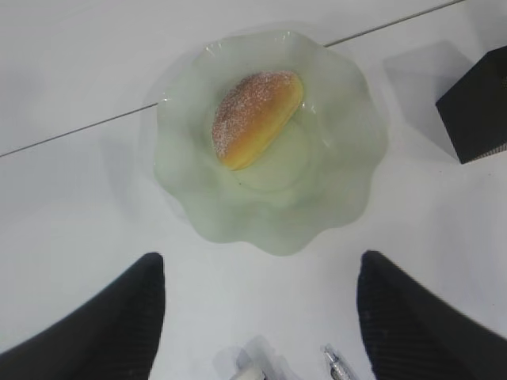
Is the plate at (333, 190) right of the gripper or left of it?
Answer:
right
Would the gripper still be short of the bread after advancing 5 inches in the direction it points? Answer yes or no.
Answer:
yes
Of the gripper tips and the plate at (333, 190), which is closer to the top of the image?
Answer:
The plate at (333, 190).
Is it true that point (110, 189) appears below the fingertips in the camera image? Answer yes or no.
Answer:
No.
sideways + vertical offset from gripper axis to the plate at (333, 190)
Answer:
2.9 inches to the right; 3.1 inches down.
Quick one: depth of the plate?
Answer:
Roughly 15.3 inches.
